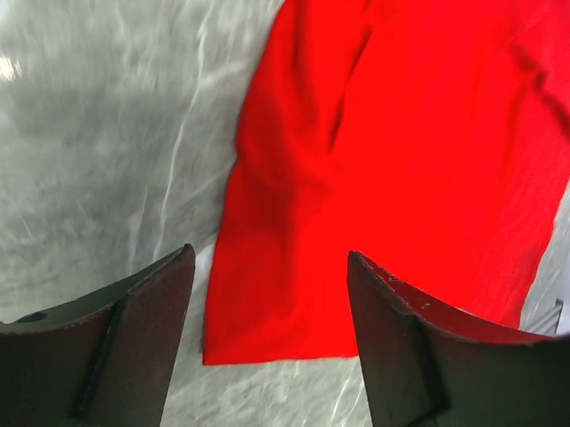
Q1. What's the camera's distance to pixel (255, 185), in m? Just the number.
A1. 0.196

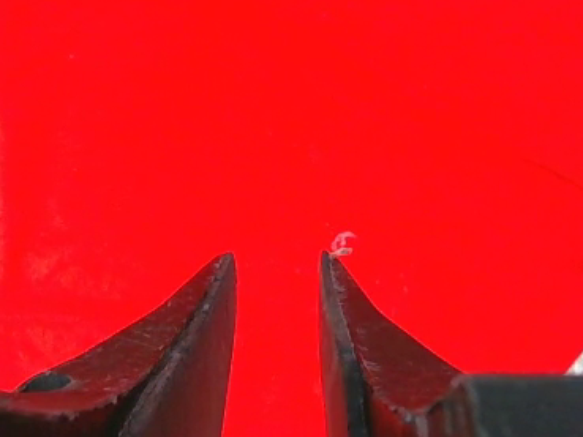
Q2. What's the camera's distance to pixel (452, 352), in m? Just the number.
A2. 0.235

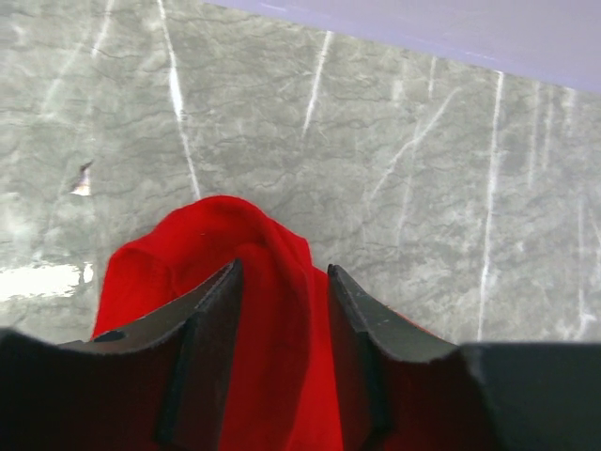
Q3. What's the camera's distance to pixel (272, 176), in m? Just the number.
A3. 0.187

